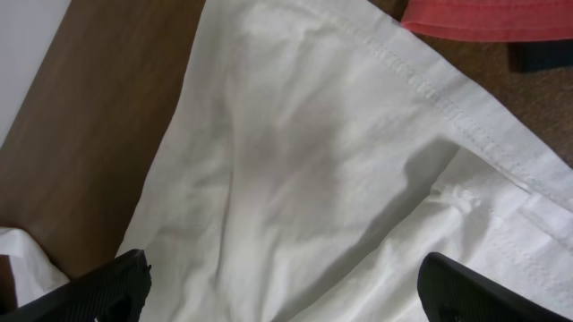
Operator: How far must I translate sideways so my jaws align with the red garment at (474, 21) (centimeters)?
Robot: Lining my fingers up with the red garment at (474, 21) takes a sideways move of 8.9cm right.
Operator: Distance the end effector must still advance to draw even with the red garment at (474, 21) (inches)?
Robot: Along where the gripper points, the separation between its tips and the red garment at (474, 21) is 3.1in.
